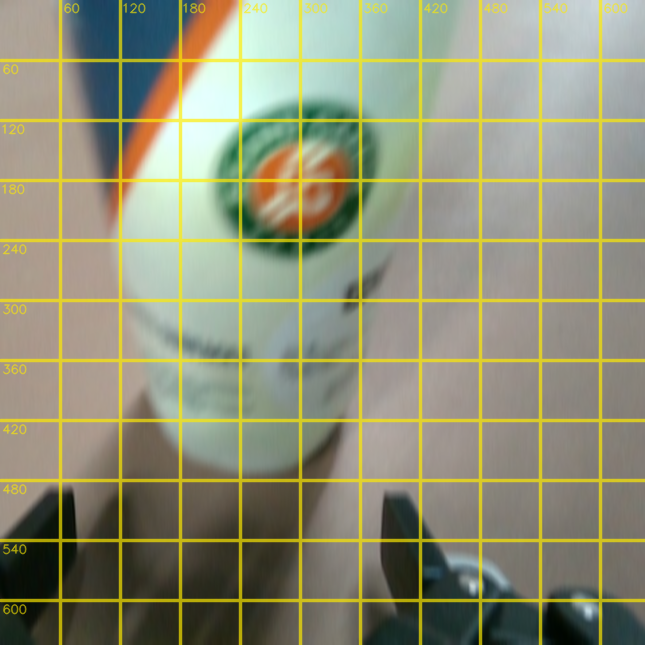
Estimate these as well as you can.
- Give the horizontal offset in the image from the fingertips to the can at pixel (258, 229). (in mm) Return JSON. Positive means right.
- {"right_mm": 10}
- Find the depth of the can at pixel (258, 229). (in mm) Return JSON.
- {"value_mm": 95}
